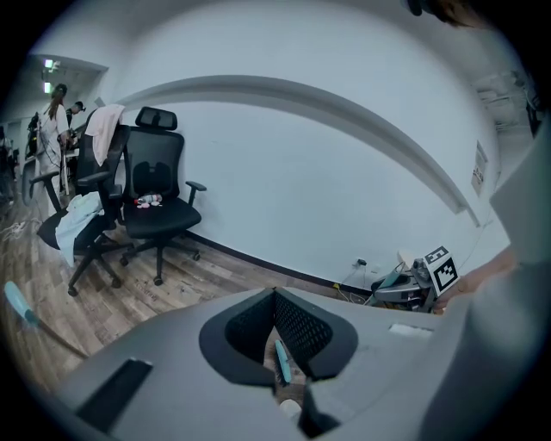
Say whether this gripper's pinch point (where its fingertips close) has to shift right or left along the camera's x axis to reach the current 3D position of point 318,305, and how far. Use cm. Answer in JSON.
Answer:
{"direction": "right", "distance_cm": 2.0}

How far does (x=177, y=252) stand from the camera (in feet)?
3.381

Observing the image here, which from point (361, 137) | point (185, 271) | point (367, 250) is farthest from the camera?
point (367, 250)

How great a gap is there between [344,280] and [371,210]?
752 millimetres

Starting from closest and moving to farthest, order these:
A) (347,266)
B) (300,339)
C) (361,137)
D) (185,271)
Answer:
(300,339) < (361,137) < (185,271) < (347,266)

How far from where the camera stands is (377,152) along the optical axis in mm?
761

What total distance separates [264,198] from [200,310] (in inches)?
38.83

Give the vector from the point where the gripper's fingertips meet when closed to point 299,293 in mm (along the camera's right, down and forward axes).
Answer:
(13, 5, -12)

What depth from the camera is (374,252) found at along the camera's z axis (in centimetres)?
103.8

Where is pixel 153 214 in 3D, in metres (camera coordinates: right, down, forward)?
(-0.811, -0.047, 0.694)

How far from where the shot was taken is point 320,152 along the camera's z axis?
83.8 cm

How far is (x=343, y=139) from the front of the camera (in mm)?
781

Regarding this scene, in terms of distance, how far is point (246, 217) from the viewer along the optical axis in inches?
43.35

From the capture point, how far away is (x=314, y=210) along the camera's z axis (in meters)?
0.994

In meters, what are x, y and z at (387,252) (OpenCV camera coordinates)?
(1.107, 0.302, 1.016)

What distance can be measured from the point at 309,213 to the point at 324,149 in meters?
0.490

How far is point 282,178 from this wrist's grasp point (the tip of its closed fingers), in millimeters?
918

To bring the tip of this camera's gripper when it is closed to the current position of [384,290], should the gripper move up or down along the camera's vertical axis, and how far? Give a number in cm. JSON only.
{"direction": "down", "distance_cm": 9.5}

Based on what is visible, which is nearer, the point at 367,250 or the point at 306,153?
the point at 306,153

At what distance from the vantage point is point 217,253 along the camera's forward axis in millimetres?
1218

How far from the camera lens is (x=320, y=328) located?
0.054 metres

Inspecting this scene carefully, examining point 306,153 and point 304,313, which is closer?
point 304,313

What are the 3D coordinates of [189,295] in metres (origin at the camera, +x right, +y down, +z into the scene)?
(-0.584, 0.514, 0.741)

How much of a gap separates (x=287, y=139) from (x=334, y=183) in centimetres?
46.3

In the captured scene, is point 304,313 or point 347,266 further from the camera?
point 347,266

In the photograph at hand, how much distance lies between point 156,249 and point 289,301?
139.9 cm

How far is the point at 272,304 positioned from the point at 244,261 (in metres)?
1.231
